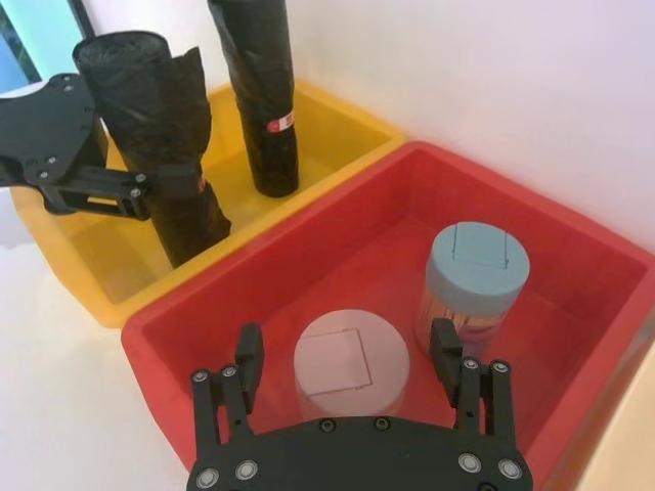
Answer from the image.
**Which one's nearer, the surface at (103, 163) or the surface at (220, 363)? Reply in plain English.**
That would be the surface at (103, 163).

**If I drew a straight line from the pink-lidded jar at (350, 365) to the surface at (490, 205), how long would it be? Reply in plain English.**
Somewhere around 16.2 centimeters.

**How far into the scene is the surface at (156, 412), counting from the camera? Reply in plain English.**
Maybe 16.7 centimeters.

